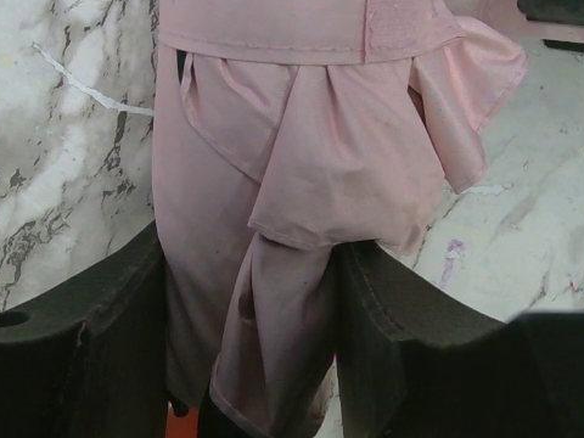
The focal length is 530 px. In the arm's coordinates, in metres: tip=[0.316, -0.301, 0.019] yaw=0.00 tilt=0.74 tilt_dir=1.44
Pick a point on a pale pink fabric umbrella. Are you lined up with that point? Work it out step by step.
Pale pink fabric umbrella: at (335, 84)
Going straight down, the gripper lands at: (255, 218)
Error right in the picture: about 0.010 m
Error up in the picture: about 0.038 m
Picture right, in the arm's axes = (cos(yaw), sin(yaw)) = (cos(0.00), sin(0.00)) = (1.000, 0.000)
Picture up, in the arm's axes = (-sin(yaw), cos(yaw)) = (0.000, 1.000)
Move = error right * picture right + error up * picture up = 0.010 * (1.000, 0.000) + 0.038 * (0.000, 1.000) = (0.010, 0.038) m
Goal = tip + move = (0.316, -0.301) + (0.010, 0.038) = (0.326, -0.263) m
Distance to move = sqrt(0.010^2 + 0.038^2) = 0.039 m
Lined up (within 0.02 m)? 0.039 >= 0.02, so no
